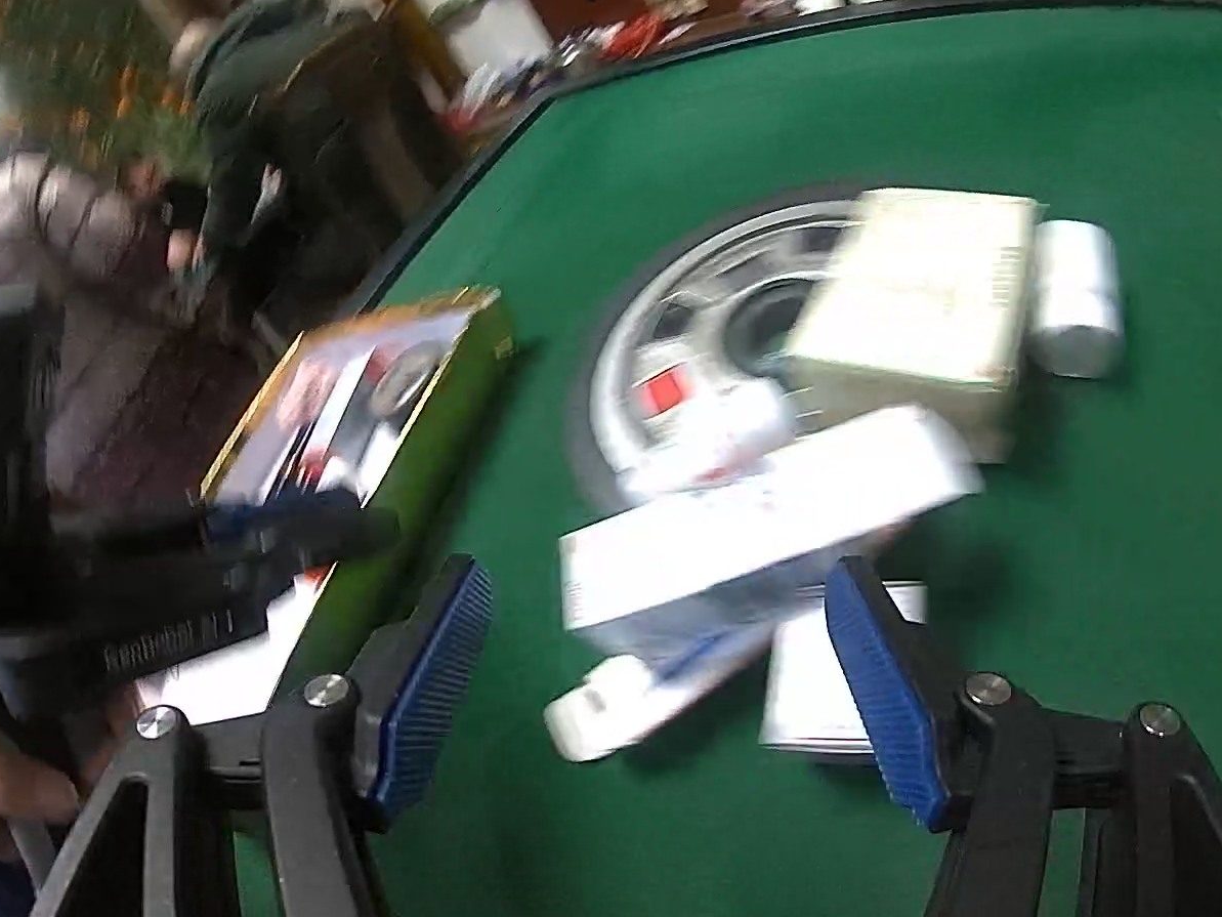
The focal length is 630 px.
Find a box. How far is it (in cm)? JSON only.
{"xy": [662, 575], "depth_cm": 16.3}
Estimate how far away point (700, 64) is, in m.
0.562
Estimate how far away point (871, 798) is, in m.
0.144
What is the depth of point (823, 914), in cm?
12.6
